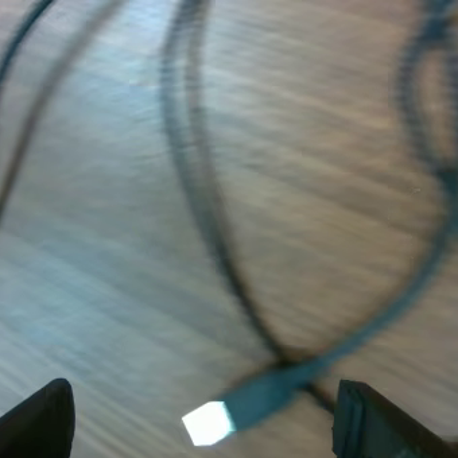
The white-tipped plug @ (x=208, y=422): how wide? Answer: 1.5 cm
